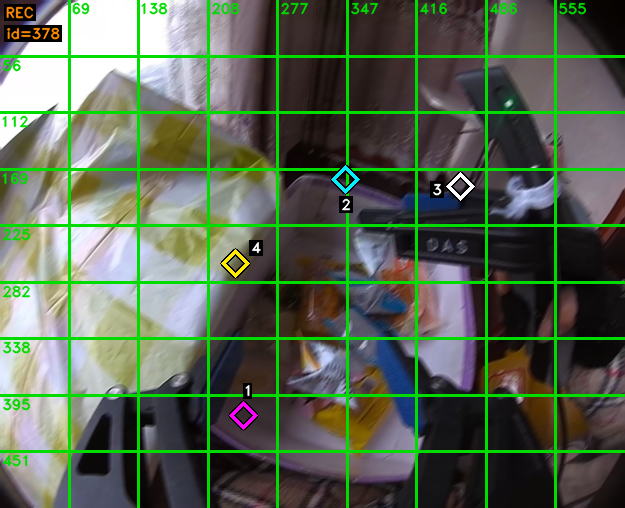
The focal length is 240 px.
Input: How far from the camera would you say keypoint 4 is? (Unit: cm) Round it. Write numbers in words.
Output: Nineteen centimetres
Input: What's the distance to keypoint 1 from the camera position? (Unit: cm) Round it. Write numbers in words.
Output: Twenty-two centimetres
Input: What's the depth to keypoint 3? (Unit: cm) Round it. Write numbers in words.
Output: One hundred sixteen centimetres
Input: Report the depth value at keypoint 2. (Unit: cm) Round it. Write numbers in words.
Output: One hundred fifty centimetres
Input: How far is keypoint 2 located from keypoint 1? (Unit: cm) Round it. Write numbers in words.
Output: One hundred fifty-two centimetres
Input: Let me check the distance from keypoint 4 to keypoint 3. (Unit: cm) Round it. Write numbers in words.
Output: One hundred forty-five centimetres
